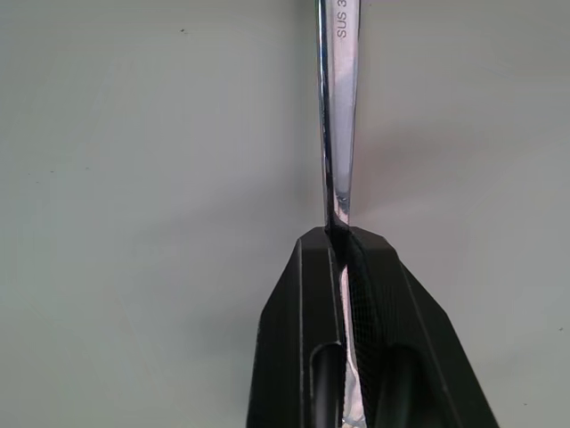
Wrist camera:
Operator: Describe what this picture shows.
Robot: A black gripper is positioned around a slender, shiny metal object stamped with "SUS", above a plain pale grey surface with a few small dark specks.
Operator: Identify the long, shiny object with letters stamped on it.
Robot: It is a slender metal tool or utensil, though its exact type isn't clear.
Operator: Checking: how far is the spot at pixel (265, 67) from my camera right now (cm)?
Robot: Estimated at 9.1 centimeters.
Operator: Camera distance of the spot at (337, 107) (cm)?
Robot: Its depth is about 8.6 centimeters.
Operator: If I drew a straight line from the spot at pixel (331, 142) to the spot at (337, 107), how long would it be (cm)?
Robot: roughly 0.9 centimeters
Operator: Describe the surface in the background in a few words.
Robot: A plain, smooth, pale grey surface
